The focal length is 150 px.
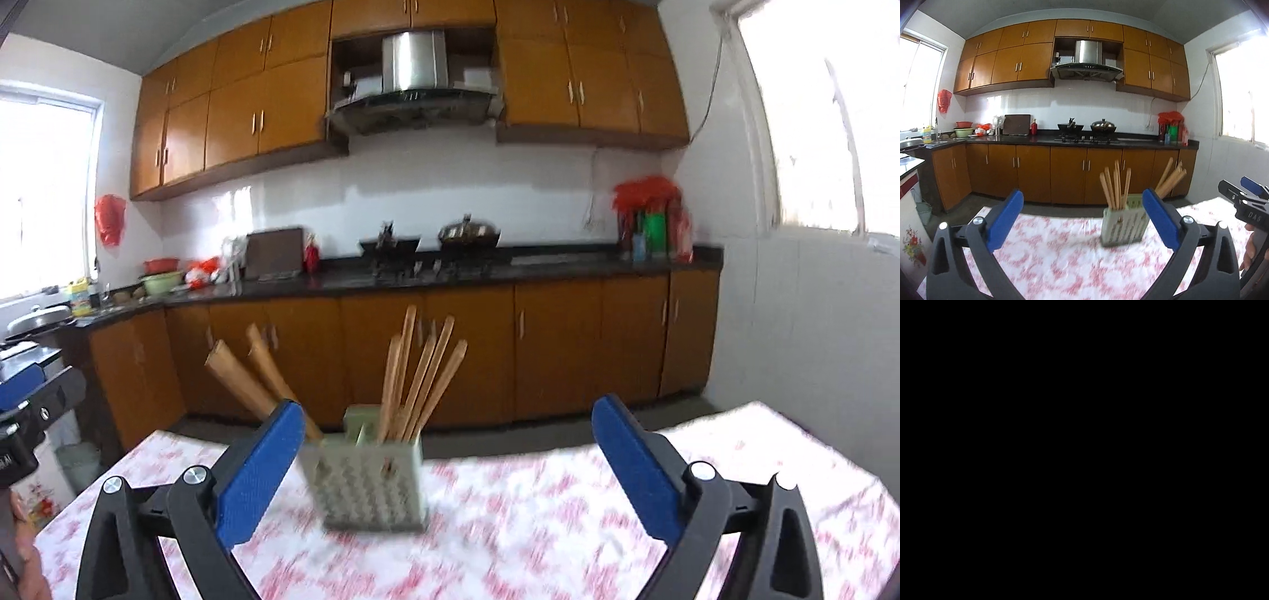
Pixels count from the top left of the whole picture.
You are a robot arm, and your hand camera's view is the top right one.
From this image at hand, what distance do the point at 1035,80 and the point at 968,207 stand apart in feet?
5.531

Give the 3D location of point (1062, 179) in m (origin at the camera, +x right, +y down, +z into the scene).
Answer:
(-0.228, 0.310, 1.470)

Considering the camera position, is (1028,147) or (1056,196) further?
(1056,196)

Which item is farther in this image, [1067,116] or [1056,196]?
[1067,116]

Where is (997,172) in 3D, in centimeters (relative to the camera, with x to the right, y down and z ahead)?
(-97.7, 25.8, 140.8)

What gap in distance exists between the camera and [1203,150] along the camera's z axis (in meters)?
1.418

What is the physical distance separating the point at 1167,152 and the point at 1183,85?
41.71 inches

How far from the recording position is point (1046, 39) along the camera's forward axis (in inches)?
53.74

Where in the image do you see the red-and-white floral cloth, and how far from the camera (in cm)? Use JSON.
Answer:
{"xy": [1060, 262], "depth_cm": 26.8}

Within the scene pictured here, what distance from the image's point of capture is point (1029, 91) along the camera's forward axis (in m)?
1.821

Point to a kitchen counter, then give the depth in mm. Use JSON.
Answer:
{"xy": [1084, 142], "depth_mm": 1460}

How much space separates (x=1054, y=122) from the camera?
190.6 cm

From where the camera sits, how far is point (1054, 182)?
4.821ft

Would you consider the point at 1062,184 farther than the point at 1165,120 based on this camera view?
No

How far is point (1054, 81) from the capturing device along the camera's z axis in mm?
1819

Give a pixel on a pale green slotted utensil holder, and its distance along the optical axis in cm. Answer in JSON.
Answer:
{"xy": [1123, 226], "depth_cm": 31.7}

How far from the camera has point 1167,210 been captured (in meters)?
0.078

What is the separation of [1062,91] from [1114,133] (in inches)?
36.55

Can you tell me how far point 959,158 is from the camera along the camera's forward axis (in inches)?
47.59

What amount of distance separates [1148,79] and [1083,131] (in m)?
1.078
